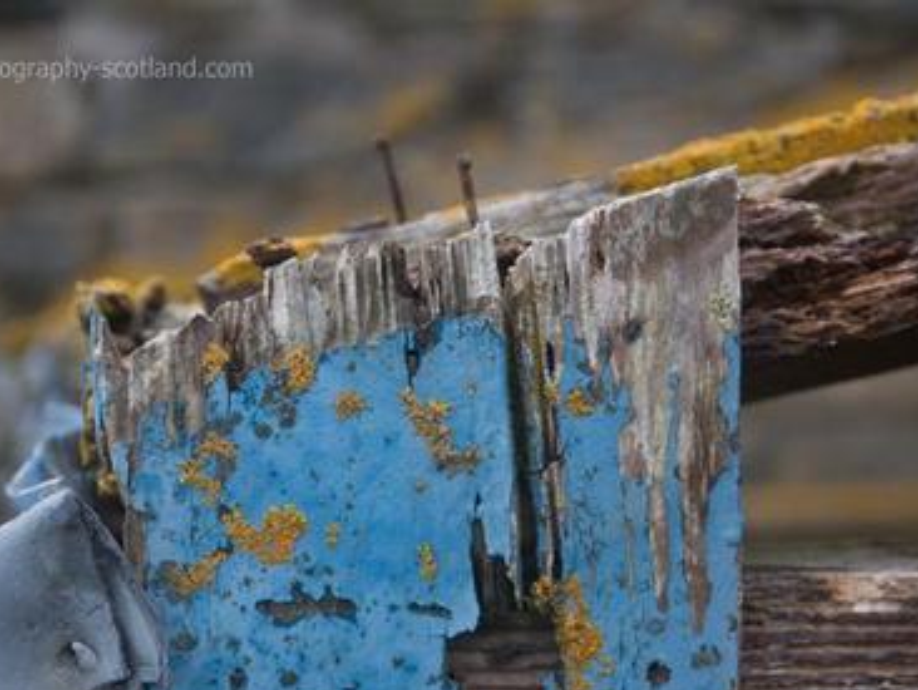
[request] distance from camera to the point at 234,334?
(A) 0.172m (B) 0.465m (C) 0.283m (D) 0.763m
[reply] (B)
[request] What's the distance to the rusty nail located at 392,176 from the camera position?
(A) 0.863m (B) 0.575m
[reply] (B)
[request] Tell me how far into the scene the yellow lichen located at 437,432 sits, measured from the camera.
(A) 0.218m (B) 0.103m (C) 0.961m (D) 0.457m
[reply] (D)
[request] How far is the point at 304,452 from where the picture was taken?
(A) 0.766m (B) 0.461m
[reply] (B)
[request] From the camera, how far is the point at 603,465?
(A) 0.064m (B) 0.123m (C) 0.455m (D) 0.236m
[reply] (C)
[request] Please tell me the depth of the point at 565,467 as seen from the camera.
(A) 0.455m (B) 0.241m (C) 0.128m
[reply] (A)
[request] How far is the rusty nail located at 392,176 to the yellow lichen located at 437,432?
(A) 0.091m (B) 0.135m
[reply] (B)
